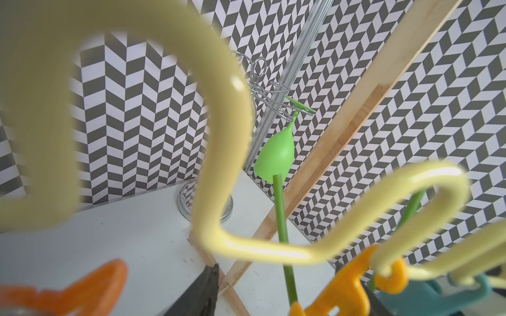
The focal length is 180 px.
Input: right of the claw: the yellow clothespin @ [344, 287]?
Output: Yes.
